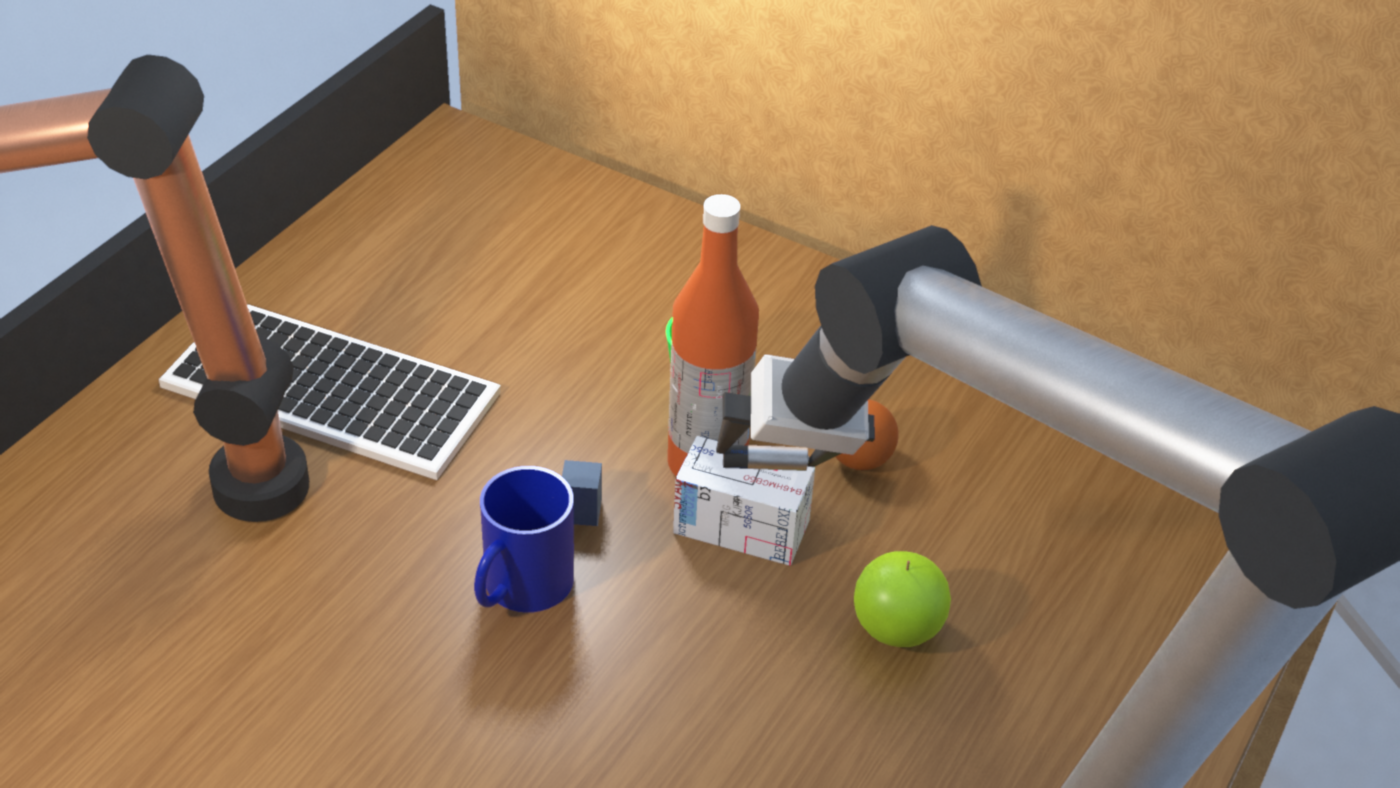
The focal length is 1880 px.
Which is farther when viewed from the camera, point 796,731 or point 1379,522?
point 796,731

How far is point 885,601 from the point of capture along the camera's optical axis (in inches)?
61.82

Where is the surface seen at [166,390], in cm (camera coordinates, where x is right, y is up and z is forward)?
(-51.6, 0.3, 181.4)

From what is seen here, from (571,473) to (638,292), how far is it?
0.321 metres

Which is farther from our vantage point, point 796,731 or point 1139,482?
point 1139,482

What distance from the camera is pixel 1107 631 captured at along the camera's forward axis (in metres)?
1.638

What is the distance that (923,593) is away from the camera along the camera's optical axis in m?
1.570

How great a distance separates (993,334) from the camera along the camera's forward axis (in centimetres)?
110.2

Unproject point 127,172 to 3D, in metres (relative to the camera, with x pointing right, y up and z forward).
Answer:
(-0.440, 0.170, 1.441)

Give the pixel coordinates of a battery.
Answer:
(766,458)

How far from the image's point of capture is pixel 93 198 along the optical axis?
11.655 feet

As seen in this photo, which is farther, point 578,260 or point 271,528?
point 578,260

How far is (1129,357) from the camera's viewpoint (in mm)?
1035

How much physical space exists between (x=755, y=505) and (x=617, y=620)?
0.156 m

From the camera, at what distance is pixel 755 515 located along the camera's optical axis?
1651mm

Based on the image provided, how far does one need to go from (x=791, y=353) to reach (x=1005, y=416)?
223 millimetres

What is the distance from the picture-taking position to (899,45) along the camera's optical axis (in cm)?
186.6

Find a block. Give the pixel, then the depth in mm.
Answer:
(584, 490), 1675 mm

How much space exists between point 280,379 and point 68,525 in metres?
0.245
